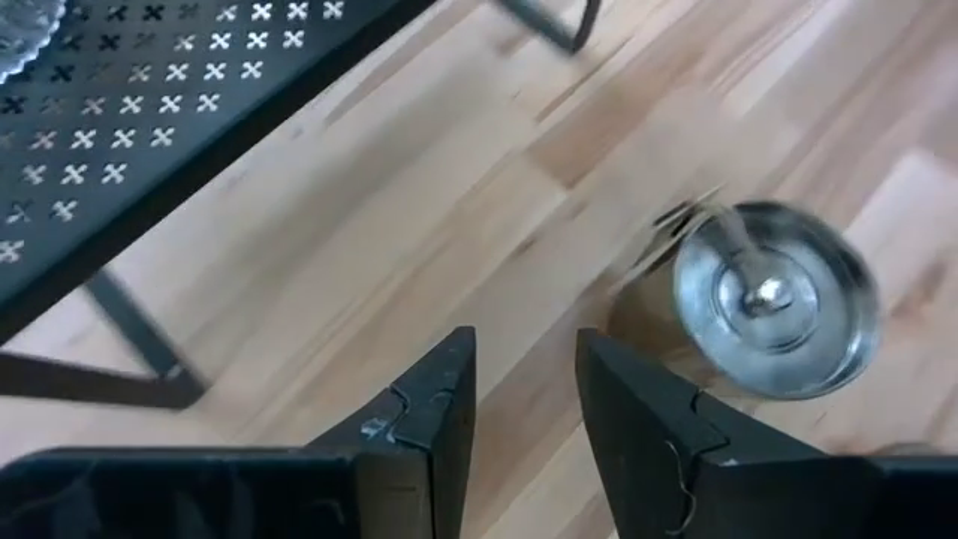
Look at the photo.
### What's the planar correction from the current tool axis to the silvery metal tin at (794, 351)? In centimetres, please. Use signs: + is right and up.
10.5, -3.2

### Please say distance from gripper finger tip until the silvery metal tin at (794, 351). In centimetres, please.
12.5

